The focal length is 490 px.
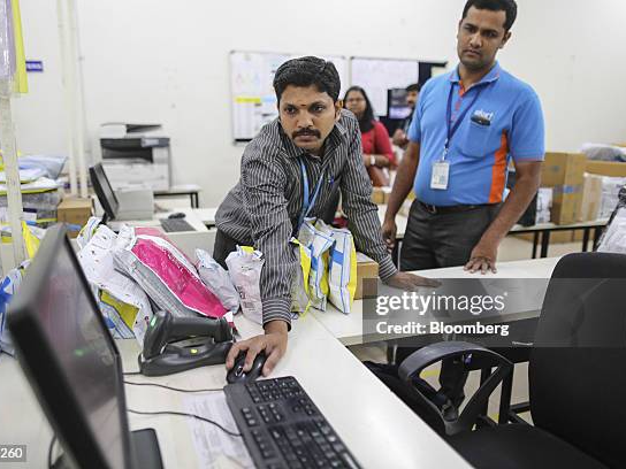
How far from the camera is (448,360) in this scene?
1.33 meters

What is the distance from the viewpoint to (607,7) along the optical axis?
582 cm

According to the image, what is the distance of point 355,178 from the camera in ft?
5.57

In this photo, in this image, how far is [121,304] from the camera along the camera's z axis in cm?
129

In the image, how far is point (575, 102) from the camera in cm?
595

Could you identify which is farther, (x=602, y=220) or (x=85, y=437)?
(x=602, y=220)

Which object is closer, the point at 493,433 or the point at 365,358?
the point at 493,433

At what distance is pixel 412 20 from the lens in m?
5.01

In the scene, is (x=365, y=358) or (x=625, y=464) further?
(x=365, y=358)

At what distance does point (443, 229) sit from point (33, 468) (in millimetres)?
1758

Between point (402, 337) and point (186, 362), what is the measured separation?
27.8 inches

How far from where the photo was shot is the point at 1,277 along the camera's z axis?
132 centimetres

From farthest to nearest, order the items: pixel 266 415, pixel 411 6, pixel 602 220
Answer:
pixel 411 6, pixel 602 220, pixel 266 415

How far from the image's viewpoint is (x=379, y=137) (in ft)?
14.0

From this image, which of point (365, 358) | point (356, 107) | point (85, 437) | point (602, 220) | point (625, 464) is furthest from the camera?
point (356, 107)

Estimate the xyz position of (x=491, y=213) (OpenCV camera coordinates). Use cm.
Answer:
(77, -9, 215)

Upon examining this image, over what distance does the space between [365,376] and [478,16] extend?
150 cm

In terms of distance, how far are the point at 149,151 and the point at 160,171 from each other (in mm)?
180

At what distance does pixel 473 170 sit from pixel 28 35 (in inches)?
143

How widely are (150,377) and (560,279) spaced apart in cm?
102

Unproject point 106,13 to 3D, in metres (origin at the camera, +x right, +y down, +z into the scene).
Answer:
(-1.70, -1.82, 4.00)

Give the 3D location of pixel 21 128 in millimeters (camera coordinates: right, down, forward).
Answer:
(-2369, -864, 3927)

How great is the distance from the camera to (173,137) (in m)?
4.41
